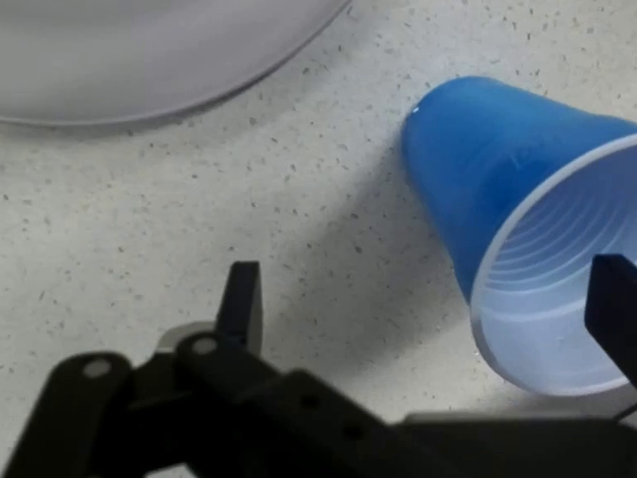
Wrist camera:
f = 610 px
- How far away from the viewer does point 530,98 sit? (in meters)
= 0.22
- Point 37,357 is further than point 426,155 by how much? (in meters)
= 0.05
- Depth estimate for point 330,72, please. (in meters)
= 0.25
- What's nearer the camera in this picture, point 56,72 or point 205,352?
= point 205,352
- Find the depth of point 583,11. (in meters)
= 0.26
